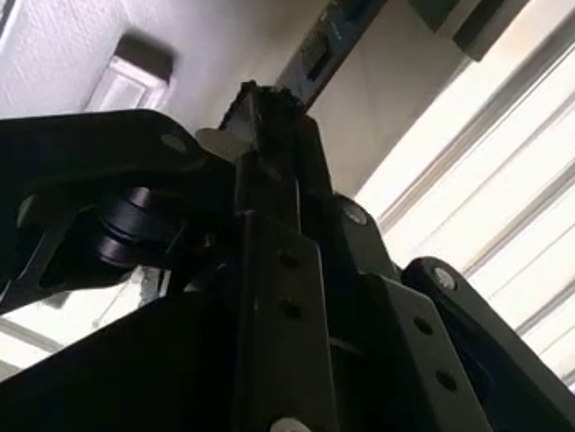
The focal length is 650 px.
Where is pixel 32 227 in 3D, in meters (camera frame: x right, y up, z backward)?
(-0.036, -0.002, -0.089)

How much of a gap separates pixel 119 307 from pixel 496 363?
0.171 metres

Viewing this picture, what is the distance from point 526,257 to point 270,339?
19.0 centimetres

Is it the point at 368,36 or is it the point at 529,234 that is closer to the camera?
the point at 368,36

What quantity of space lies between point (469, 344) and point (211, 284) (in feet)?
0.137

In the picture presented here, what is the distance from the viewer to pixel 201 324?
8.5 centimetres

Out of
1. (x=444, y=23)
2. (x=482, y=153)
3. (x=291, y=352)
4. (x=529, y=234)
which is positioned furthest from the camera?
(x=529, y=234)

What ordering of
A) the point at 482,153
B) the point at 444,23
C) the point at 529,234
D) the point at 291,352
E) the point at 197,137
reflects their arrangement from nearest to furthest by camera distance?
the point at 291,352 < the point at 197,137 < the point at 444,23 < the point at 482,153 < the point at 529,234

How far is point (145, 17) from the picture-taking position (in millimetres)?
173

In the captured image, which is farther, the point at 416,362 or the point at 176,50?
the point at 176,50

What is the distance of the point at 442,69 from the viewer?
19.1 cm

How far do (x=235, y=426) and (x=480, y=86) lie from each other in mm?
165

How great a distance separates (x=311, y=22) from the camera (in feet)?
0.583

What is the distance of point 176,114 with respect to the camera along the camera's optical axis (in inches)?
7.50

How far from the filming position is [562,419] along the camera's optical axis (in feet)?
0.308

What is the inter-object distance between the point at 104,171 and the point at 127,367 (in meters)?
0.033

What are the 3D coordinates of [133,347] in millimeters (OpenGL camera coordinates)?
(-18, -15, -77)

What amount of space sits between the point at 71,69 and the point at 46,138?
95mm

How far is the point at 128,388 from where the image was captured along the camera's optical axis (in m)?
0.071

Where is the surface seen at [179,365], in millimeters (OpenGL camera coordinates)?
(-13, -17, -77)

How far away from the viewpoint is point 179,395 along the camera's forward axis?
0.242 feet

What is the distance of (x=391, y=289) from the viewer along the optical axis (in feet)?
0.319
